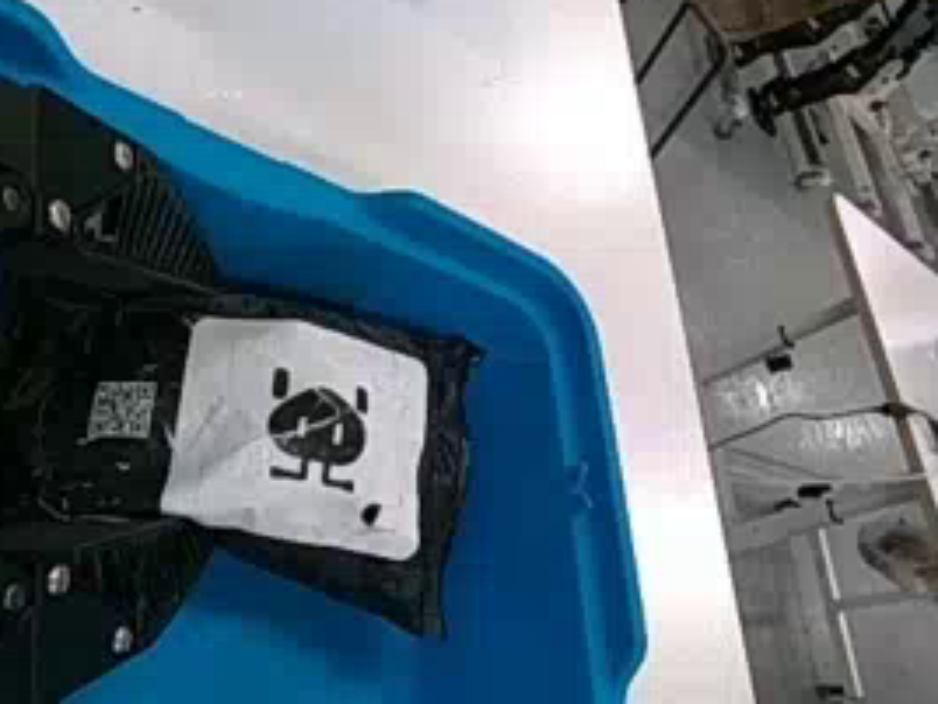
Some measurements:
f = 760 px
<question>the slightly wrinkled white label at pixel (299, 436), width</question>
<answer>6.0 cm</answer>
